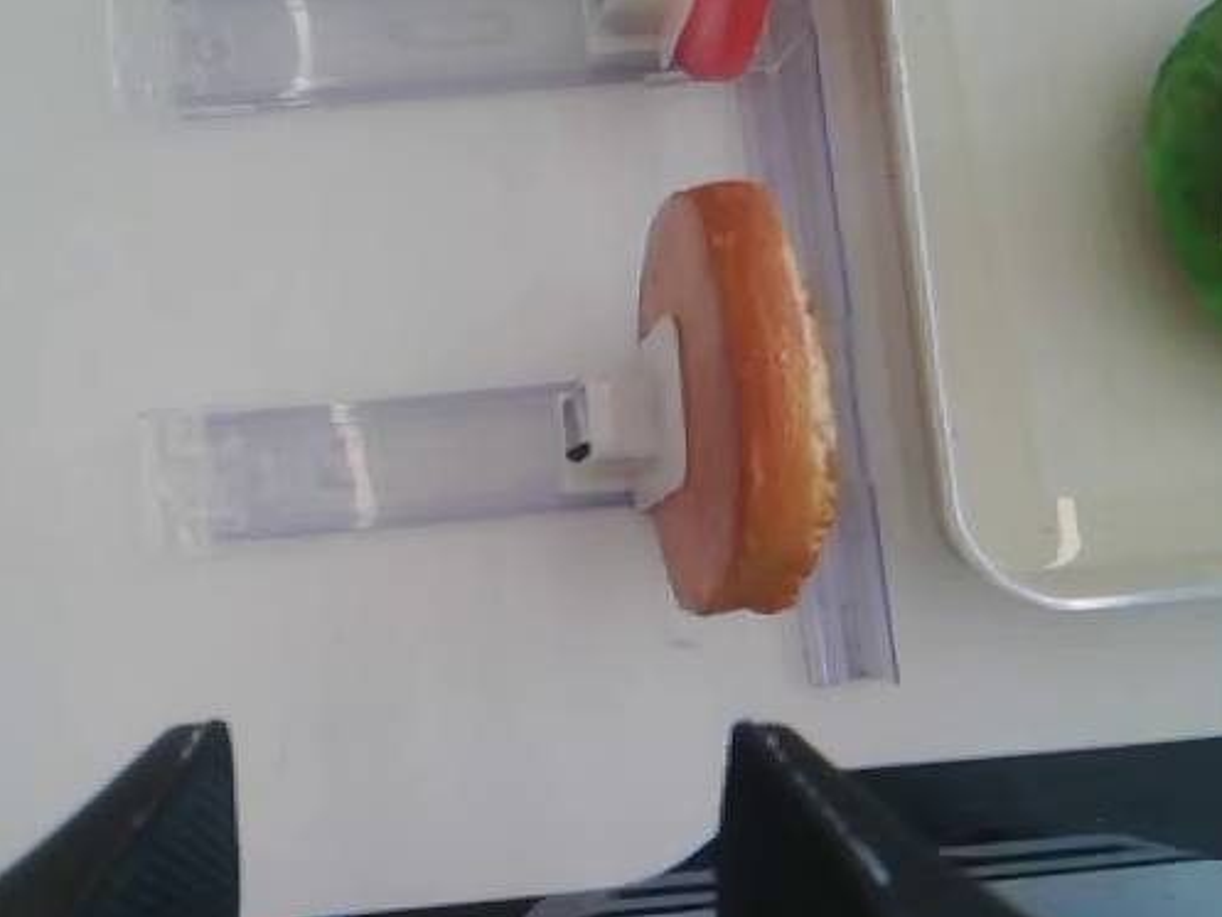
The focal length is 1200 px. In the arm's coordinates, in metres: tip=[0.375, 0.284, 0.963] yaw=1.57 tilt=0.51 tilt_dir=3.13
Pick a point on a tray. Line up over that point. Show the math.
Tray: pixel (1087, 397)
Spot straight below the gripper: (460, 703)
Offset right in the image ≈ 0.168 m
Offset up in the image ≈ 0.080 m
Image right, in the arm's axes = (cos(yaw), sin(yaw)) = (cos(1.57), sin(1.57)) = (0.001, 1.000)
Image up, in the arm's axes = (-sin(yaw), cos(yaw)) = (-1.000, 0.001)
Move = offset right × image right + offset up × image up = 0.168 × (0.001, 1.000) + 0.080 × (-1.000, 0.001) = (-0.080, 0.168) m
Target = tip + move = (0.375, 0.284) + (-0.080, 0.168) = (0.295, 0.452) m
Distance to move = √((-0.080)² + 0.168²) = 0.186 m
Lined up before moving (within 0.02 m)? 0.186 ≥ 0.02, so no
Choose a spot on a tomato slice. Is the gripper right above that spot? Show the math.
Tomato slice: pixel (716, 35)
Spot straight below the gripper: (460, 703)
Offset right in the image ≈ 0.060 m
Offset up in the image ≈ 0.154 m
Image right, in the arm's axes = (cos(yaw), sin(yaw)) = (cos(1.57), sin(1.57)) = (0.001, 1.000)
Image up, in the arm's axes = (-sin(yaw), cos(yaw)) = (-1.000, 0.001)
Move = offset right × image right + offset up × image up = 0.060 × (0.001, 1.000) + 0.154 × (-1.000, 0.001) = (-0.154, 0.060) m
Target = tip + move = (0.375, 0.284) + (-0.154, 0.060) = (0.221, 0.344) m
Distance to move = √((-0.154)² + 0.060²) = 0.165 m
Lined up (within 0.02 m)? 0.165 ≥ 0.02, so no
